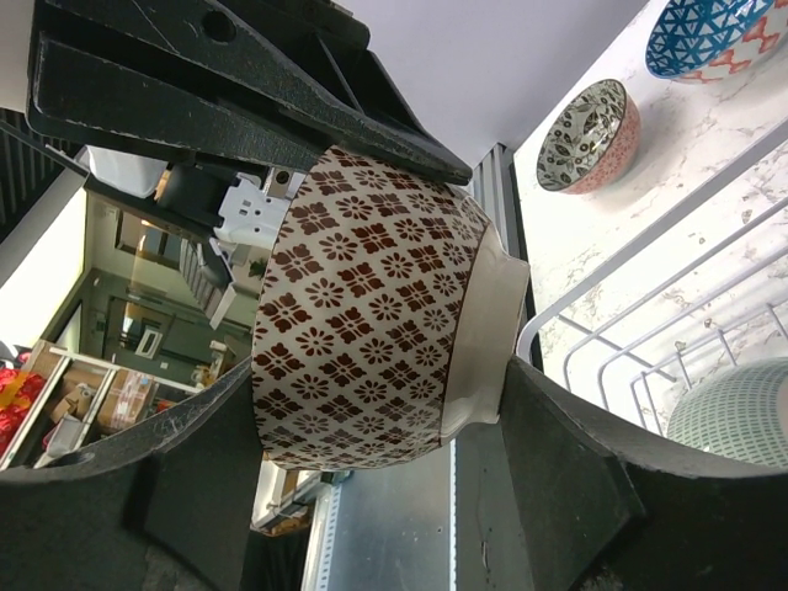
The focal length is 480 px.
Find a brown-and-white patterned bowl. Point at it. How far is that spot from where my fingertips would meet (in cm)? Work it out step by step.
Where the fingertips would meet: pixel (385, 364), depth ≈ 14.9 cm
Brown-and-white patterned bowl: pixel (392, 296), depth ≈ 11.6 cm
Forward = object depth − fingertip depth = 11.6 − 14.9 = -3.3 cm
Right of the fingertips ≈ 0.2 cm
Down from the fingertips ≈ -2.1 cm
Total distance = √(forward² + right² + down²) = √((-3.3)² + 0.2² + (-2.1)²) = 3.9 cm
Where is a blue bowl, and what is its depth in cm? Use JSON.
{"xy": [693, 31], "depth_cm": 41.7}
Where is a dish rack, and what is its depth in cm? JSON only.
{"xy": [671, 366], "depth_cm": 35.5}
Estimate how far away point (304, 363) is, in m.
0.11
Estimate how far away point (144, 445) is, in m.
0.08
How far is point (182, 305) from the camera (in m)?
4.79
